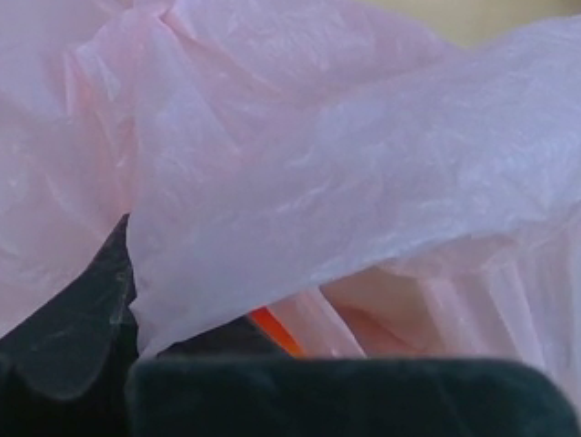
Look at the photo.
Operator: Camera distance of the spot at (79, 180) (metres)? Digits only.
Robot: 0.192
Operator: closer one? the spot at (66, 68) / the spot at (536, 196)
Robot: spot at (536, 196)
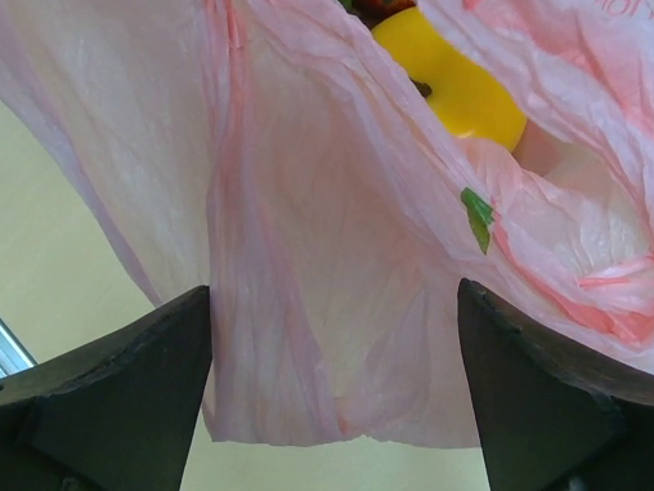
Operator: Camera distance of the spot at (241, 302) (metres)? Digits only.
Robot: 0.148
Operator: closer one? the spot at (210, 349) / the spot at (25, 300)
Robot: spot at (210, 349)
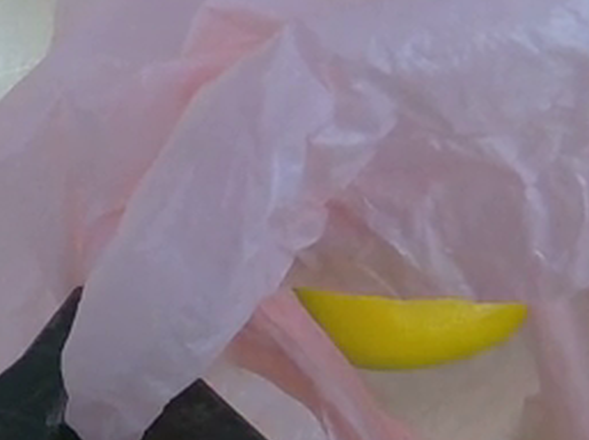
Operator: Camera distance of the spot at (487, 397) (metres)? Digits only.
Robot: 0.289
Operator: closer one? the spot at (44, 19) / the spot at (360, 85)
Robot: spot at (360, 85)
